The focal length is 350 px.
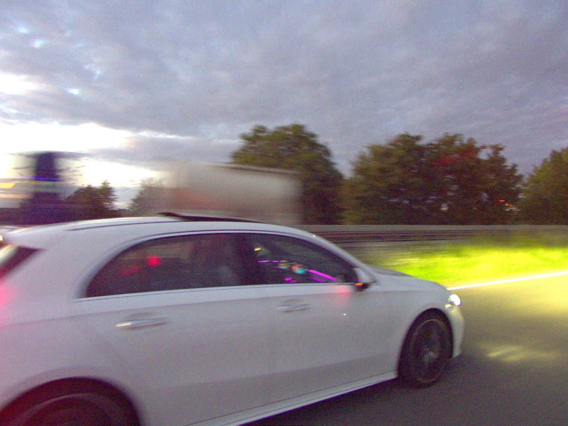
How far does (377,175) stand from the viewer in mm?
27062

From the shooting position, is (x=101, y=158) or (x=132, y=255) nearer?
(x=132, y=255)

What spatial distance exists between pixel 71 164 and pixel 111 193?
1573 millimetres

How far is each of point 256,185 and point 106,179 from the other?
5994 millimetres

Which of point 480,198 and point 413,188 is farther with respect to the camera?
point 480,198

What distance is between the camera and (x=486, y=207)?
39.7 meters

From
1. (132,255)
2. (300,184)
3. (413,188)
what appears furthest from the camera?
(413,188)

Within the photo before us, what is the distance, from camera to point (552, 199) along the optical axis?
41.1 meters

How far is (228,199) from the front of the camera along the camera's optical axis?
49.2 feet

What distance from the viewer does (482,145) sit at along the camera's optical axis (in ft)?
107

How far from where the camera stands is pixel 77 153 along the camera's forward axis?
484 inches

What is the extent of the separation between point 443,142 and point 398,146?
639cm

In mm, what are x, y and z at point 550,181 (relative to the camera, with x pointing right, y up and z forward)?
(31834, 3667, 41533)

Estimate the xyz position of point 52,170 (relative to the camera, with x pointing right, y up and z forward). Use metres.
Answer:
(-7.85, 1.38, 11.95)

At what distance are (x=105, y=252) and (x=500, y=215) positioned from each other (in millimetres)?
41981

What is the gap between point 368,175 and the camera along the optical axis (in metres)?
27.9

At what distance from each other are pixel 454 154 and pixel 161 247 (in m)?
36.1

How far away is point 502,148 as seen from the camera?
3665cm

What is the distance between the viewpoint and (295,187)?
16.7 metres

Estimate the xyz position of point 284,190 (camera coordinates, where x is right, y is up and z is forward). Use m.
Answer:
(0.02, 0.99, 16.28)

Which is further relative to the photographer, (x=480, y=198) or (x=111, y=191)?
(x=480, y=198)

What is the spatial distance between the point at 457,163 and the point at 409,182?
9620 millimetres

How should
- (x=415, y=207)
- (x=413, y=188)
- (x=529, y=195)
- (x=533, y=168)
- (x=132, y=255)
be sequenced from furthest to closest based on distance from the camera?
(x=533, y=168), (x=529, y=195), (x=415, y=207), (x=413, y=188), (x=132, y=255)
